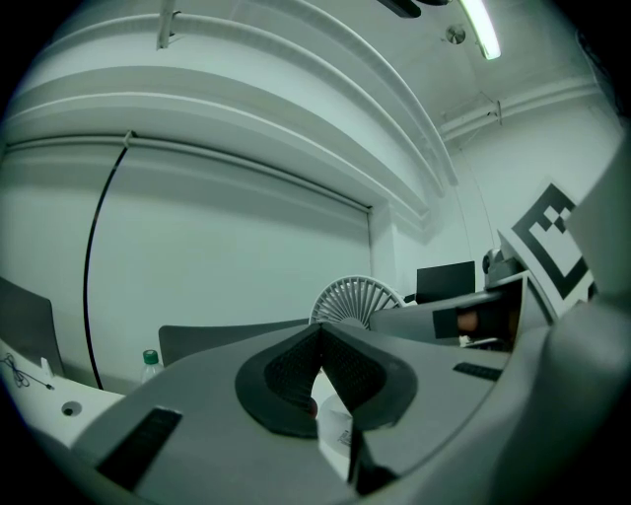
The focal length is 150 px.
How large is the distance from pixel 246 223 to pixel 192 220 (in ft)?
0.836

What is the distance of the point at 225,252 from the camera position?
24.26 inches

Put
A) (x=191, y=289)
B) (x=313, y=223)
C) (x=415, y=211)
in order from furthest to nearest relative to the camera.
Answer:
1. (x=415, y=211)
2. (x=313, y=223)
3. (x=191, y=289)

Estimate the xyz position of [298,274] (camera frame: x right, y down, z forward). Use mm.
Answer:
(-104, 134, 812)

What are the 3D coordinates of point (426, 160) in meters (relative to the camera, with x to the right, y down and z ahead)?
(1.439, -1.192, 1.525)

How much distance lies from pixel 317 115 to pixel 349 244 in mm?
858

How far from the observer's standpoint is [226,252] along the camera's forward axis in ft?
2.030

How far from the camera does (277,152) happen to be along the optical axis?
27.54 inches

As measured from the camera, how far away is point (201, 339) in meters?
0.299

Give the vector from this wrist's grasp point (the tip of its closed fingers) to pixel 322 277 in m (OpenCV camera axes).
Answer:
(0.027, 0.114, 0.796)

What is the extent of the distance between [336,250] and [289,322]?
0.638 meters

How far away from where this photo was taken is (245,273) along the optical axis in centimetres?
65.3

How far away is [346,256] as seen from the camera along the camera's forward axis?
41.32 inches

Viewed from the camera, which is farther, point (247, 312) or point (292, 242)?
point (292, 242)

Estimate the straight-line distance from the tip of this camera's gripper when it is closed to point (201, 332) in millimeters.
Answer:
400

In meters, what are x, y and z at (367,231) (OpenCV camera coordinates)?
(0.435, -0.168, 1.251)

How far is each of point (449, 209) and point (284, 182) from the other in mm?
1990

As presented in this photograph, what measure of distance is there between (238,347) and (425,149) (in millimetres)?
2531

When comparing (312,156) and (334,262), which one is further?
(334,262)

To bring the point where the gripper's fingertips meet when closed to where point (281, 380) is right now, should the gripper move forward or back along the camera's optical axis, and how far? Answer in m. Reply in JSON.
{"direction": "back", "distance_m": 0.052}

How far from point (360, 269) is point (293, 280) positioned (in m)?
0.565

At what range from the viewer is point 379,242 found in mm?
1176

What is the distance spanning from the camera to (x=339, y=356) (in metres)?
0.080

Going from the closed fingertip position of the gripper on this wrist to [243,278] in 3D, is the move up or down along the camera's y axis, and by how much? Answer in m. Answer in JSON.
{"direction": "down", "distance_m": 0.077}

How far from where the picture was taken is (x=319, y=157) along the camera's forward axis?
760 millimetres

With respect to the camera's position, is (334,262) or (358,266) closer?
(334,262)

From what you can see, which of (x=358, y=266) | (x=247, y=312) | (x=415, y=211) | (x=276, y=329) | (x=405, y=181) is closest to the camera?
(x=276, y=329)
